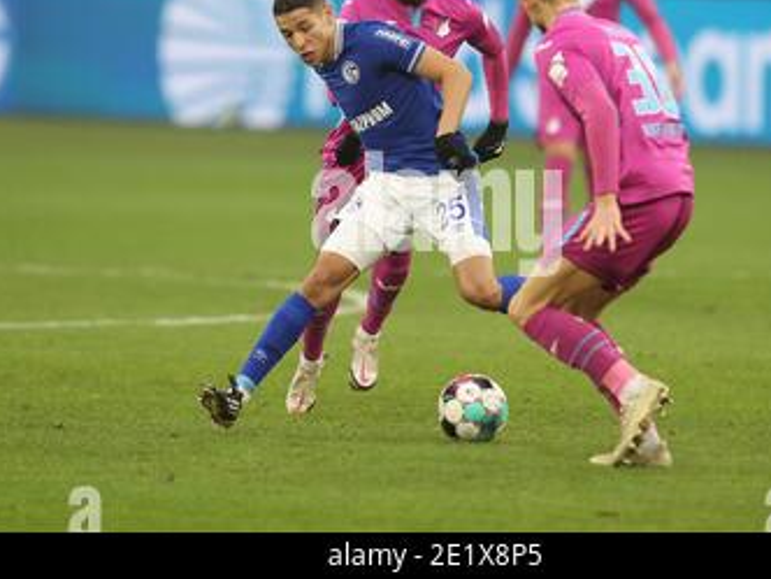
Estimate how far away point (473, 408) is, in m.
19.062
